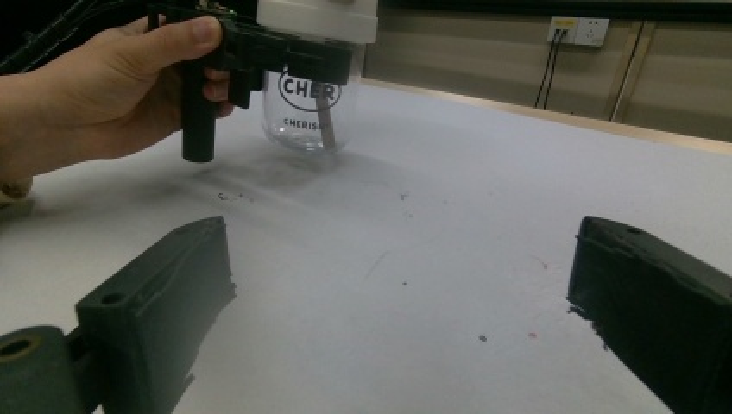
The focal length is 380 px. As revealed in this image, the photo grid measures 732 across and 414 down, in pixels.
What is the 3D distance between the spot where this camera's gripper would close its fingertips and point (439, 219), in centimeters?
13.3

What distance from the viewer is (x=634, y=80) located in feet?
4.009

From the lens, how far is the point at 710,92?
3.731 ft

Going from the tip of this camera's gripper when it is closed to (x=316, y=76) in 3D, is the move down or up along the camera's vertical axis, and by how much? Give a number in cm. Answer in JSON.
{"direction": "up", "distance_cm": 8.9}

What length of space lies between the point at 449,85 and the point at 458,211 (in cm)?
146.2

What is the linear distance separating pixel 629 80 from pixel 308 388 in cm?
148.8

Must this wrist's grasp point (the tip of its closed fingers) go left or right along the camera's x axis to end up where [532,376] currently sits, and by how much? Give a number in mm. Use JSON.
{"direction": "right", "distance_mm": 57}

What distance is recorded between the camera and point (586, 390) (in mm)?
141

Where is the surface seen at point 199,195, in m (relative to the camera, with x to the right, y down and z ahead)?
(-0.122, -0.008, 0.275)

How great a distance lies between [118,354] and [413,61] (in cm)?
171.3

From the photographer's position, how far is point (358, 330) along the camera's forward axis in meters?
0.168

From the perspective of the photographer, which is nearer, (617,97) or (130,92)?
(130,92)

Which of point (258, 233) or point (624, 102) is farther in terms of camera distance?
point (624, 102)

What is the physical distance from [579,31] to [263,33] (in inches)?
53.34

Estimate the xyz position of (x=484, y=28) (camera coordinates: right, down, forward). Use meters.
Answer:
(0.447, -0.671, 1.405)

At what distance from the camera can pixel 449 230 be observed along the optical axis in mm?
230

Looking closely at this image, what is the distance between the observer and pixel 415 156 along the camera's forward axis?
324mm

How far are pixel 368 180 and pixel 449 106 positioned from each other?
20.1cm

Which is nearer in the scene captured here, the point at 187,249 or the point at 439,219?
the point at 187,249

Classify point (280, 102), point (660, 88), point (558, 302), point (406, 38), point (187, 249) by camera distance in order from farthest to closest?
point (406, 38) > point (660, 88) > point (280, 102) > point (558, 302) > point (187, 249)

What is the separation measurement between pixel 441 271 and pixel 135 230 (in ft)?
0.632

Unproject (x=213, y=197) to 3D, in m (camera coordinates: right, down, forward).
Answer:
(-0.110, -0.007, 0.272)

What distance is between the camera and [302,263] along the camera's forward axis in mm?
209

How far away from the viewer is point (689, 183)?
274 mm

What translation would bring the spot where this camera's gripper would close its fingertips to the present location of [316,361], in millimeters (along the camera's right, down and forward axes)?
(-29, 58, 43)

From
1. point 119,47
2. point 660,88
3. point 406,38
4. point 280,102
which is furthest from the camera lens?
point 406,38

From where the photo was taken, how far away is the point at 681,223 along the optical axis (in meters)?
0.232
